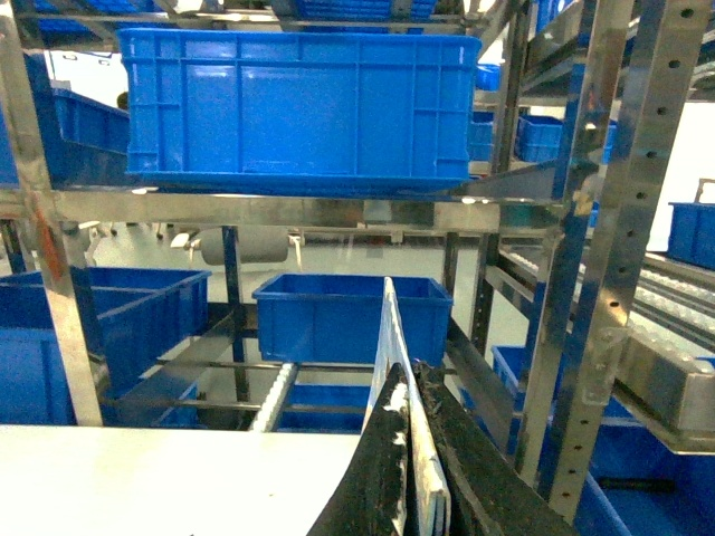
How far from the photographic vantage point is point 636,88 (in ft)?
1.751

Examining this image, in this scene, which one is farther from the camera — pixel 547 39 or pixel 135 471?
pixel 547 39

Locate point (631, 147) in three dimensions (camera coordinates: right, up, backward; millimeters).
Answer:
(317, 158, -543)

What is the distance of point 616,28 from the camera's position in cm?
48.5

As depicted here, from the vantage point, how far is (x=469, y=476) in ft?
0.217

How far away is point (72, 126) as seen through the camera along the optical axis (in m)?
0.803

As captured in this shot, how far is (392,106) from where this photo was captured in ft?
1.690

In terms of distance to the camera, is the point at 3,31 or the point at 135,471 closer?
the point at 3,31

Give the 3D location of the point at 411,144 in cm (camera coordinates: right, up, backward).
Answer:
(4.9, 15.5, -52.1)

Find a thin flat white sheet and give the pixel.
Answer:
[392, 324]

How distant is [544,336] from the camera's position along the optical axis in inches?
23.87

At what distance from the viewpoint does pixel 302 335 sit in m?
1.066

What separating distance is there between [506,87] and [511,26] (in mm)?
137

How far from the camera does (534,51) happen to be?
993mm

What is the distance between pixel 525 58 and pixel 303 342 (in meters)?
0.839

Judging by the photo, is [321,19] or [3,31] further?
[321,19]

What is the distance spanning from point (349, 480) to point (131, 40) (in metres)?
0.583

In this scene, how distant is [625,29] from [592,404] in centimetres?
49.7
